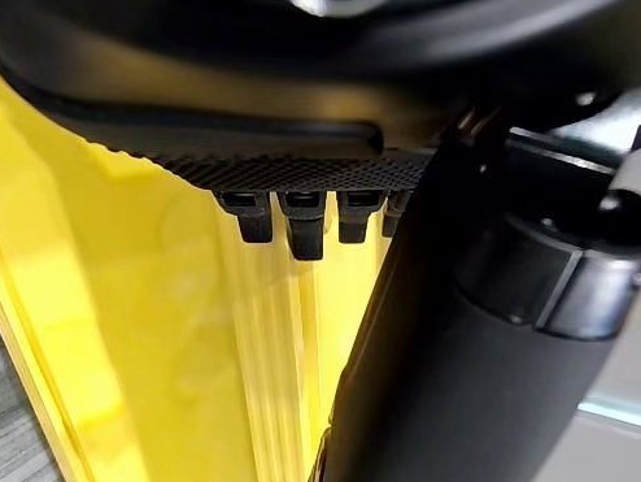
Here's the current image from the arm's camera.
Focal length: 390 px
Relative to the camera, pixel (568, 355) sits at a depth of 2.1 inches.
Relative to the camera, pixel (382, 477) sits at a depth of 2.7 inches.
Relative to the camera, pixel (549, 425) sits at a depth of 2.3 inches.
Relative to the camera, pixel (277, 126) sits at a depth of 2.3 inches.
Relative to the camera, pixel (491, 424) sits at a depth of 2.3 inches.
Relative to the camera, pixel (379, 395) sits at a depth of 2.6 inches.
